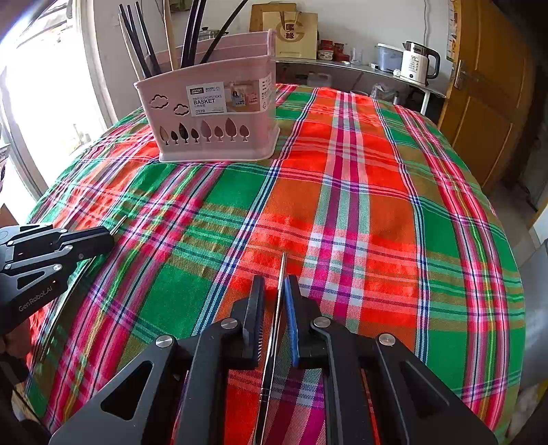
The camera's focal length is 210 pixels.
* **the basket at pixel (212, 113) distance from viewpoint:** 179 millimeters
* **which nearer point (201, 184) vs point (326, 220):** point (326, 220)
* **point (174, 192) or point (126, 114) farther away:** point (126, 114)
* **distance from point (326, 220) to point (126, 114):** 1501 millimeters
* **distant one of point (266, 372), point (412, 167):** point (412, 167)
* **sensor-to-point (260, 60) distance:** 136 millimeters
